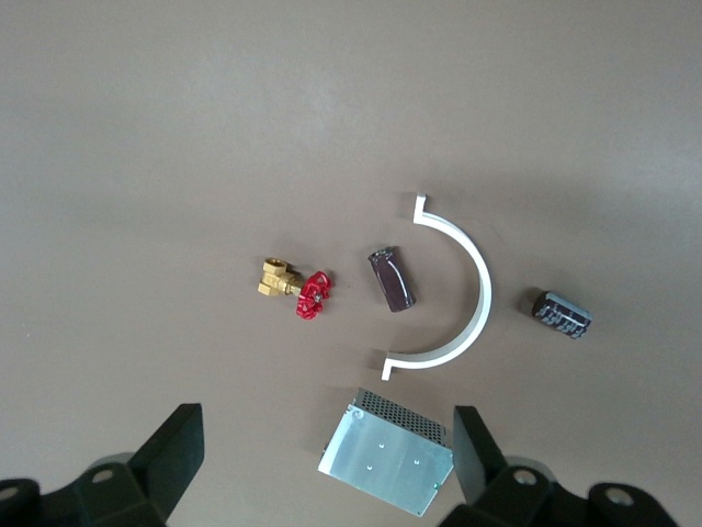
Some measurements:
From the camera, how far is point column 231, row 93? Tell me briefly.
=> In camera coordinates, point column 231, row 93 has a depth of 42.4 centimetres.
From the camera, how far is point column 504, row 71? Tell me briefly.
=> In camera coordinates, point column 504, row 71 has a depth of 38.2 centimetres.
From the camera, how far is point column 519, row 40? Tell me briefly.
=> In camera coordinates, point column 519, row 40 has a depth of 37.4 centimetres.
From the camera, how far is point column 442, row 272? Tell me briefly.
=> In camera coordinates, point column 442, row 272 has a depth of 43.9 centimetres.
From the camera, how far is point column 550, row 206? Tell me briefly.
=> In camera coordinates, point column 550, row 206 has a depth of 40.6 centimetres.
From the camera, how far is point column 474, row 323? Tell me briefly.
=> In camera coordinates, point column 474, row 323 has a depth of 43.1 centimetres.
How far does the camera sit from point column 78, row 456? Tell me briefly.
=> In this image, the depth of point column 78, row 456 is roughly 58.0 centimetres.
